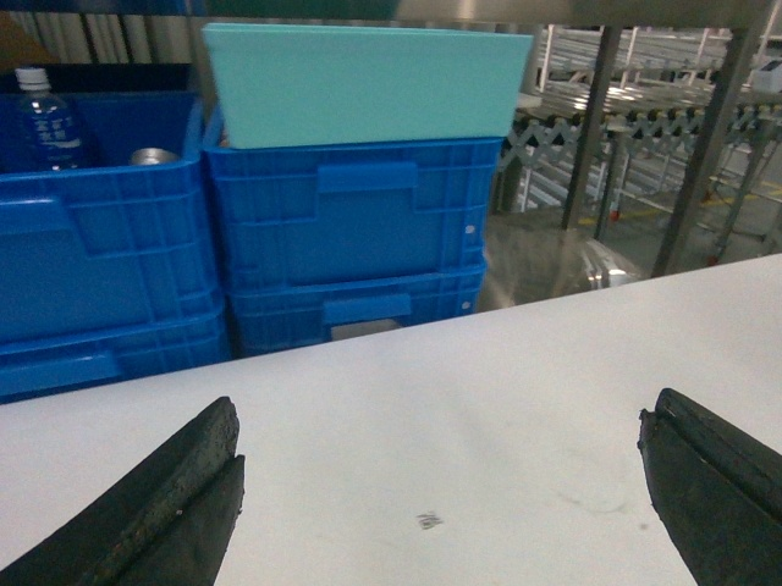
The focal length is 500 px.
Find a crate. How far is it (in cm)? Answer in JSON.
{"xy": [343, 213], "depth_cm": 53.5}
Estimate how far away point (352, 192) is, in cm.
52.5
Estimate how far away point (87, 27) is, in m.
1.56
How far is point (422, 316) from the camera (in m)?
0.63
